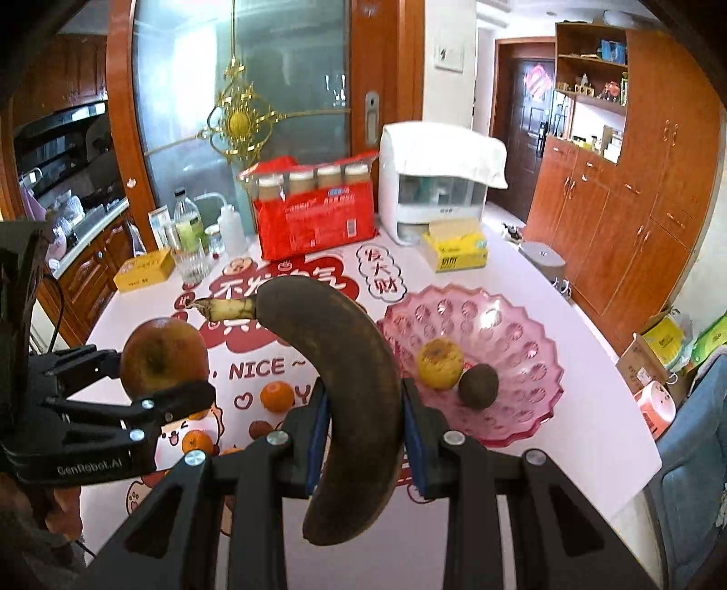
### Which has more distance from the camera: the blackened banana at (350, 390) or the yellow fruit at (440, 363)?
Probably the yellow fruit.

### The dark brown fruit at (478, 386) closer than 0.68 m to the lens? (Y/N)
Y

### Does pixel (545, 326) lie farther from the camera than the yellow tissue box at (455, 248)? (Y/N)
N

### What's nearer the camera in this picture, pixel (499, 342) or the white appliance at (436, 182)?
The nearer one is pixel (499, 342).

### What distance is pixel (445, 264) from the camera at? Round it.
Around 57 cm.

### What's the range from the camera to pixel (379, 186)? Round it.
I'd estimate 65 cm.

